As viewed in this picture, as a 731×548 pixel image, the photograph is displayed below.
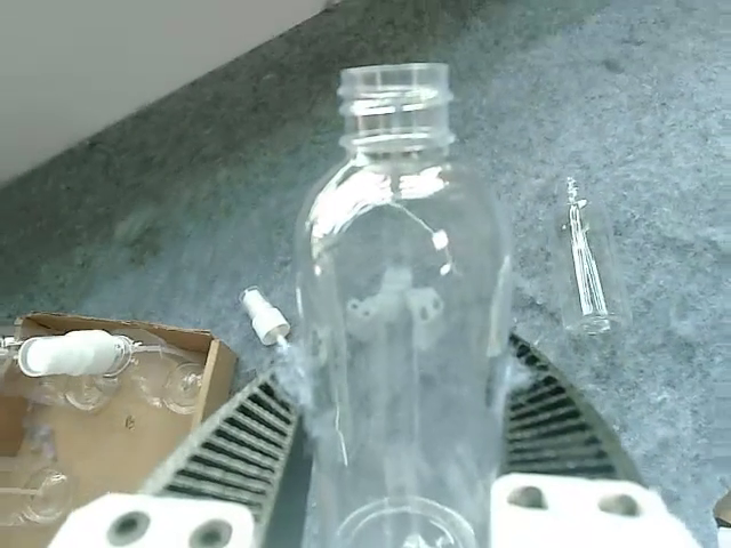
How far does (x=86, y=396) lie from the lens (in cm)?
37.1

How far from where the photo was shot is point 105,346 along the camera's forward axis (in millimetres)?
259

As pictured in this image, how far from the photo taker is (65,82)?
425mm

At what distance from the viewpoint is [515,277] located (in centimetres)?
37.4

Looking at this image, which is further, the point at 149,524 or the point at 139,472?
the point at 139,472

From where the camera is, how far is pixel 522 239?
15.17 inches

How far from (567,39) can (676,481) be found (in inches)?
14.23

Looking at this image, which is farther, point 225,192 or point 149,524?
point 225,192

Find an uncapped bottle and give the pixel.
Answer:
(400,252)

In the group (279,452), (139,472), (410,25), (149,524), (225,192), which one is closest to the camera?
(149,524)

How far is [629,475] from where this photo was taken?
0.083 metres

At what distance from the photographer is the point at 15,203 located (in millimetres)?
460

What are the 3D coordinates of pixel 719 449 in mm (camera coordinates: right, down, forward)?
(216, 107, 314)

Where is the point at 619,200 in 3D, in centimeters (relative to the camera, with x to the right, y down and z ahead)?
(19.1, -5.5, 38.7)

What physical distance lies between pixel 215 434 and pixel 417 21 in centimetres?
47.5

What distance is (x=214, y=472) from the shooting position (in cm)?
8.9

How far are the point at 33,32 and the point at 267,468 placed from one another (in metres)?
0.428

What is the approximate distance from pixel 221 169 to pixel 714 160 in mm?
393
